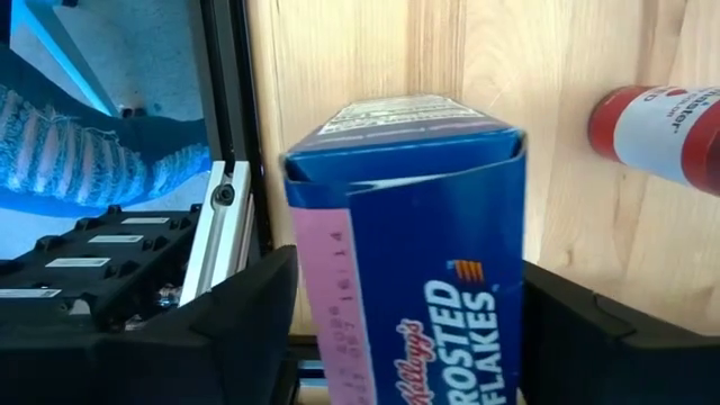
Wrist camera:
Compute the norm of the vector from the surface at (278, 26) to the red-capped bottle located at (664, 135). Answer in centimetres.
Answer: 16.0 cm
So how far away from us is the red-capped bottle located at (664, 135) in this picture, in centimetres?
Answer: 12.6 cm
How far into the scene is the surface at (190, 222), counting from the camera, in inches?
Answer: 14.1 in
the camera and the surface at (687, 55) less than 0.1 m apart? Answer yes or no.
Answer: No
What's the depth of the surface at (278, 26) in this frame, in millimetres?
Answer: 167 mm
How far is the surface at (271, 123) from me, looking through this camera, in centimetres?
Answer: 18.2 cm
